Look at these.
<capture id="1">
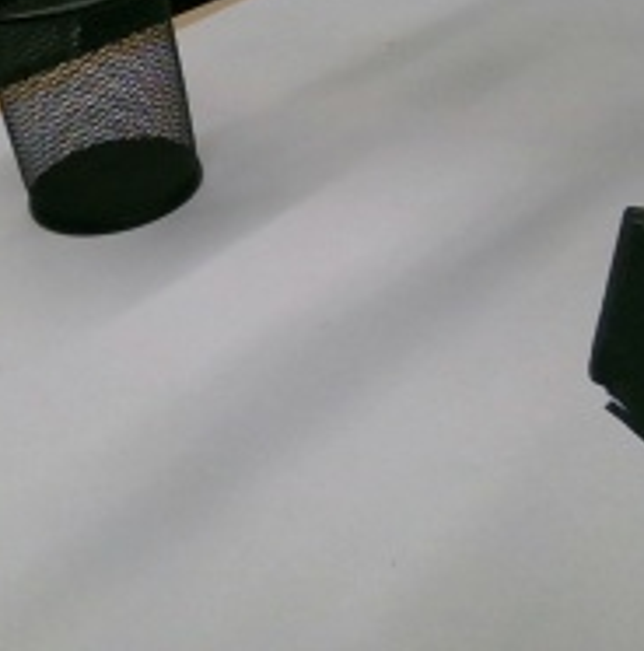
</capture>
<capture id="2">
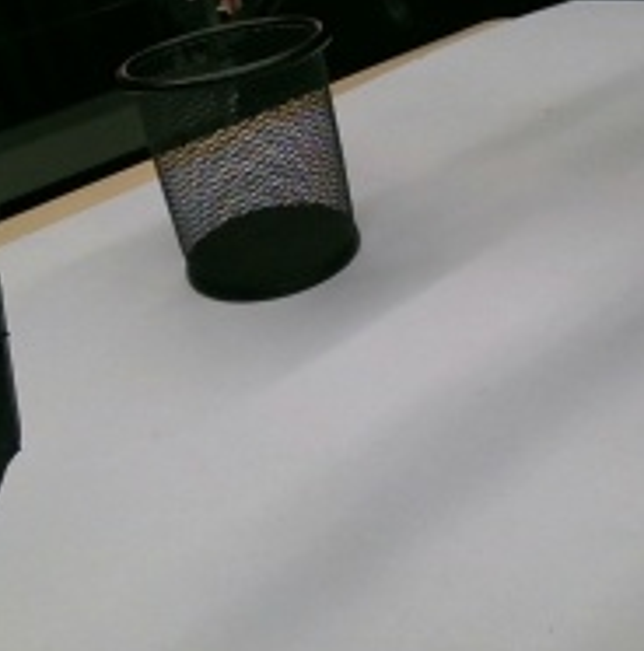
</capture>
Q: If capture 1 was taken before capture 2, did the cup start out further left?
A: yes
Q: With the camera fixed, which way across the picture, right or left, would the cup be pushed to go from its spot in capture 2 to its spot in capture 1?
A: left
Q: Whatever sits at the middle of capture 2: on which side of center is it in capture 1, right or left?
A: left
